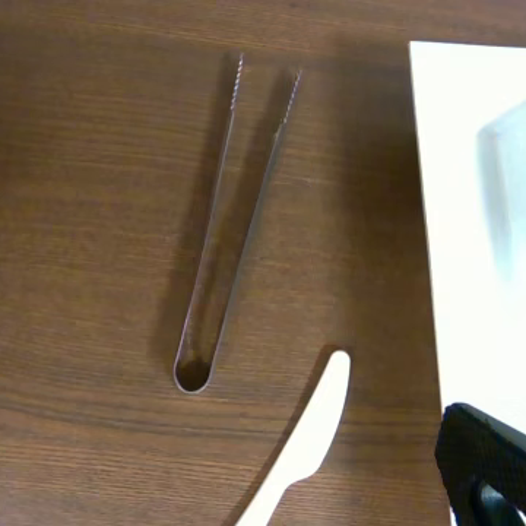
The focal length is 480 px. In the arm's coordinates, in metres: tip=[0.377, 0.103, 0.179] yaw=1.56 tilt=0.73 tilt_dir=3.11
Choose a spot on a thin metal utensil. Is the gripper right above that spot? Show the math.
Thin metal utensil: at (192, 367)
Going straight down, the gripper lands at: (207, 409)
Offset right in the picture ≈ -0.009 m
Offset up in the picture ≈ 0.024 m
Picture right, in the arm's axes = (cos(yaw), sin(yaw)) = (cos(1.56), sin(1.56)) = (0.011, 1.000)
Picture up, in the arm's axes = (-sin(yaw), cos(yaw)) = (-1.000, 0.011)
Move = offset right × picture right + offset up × picture up = -0.009 × (0.011, 1.000) + 0.024 × (-1.000, 0.011) = (-0.024, -0.009) m
Goal = tip + move = (0.377, 0.103) + (-0.024, -0.009) = (0.353, 0.094) m
Distance to move = √((-0.024)² + (-0.009)²) = 0.026 m
Lined up (within 0.02 m)? 0.026 ≥ 0.02, so no
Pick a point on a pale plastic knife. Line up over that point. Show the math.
Pale plastic knife: at (301, 455)
Going straight down, the gripper lands at: (207, 409)
Offset right in the picture ≈ 0.054 m
Offset up in the picture ≈ -0.025 m
Picture right, in the arm's axes = (cos(yaw), sin(yaw)) = (cos(1.56), sin(1.56)) = (0.011, 1.000)
Picture up, in the arm's axes = (-sin(yaw), cos(yaw)) = (-1.000, 0.011)
Move = offset right × picture right + offset up × picture up = 0.054 × (0.011, 1.000) + (-0.025) × (-1.000, 0.011) = (0.026, 0.054) m
Goal = tip + move = (0.377, 0.103) + (0.026, 0.054) = (0.403, 0.157) m
Distance to move = √(0.026² + 0.054²) = 0.060 m
Already lined up (within 0.02 m)? 0.060 ≥ 0.02, so no
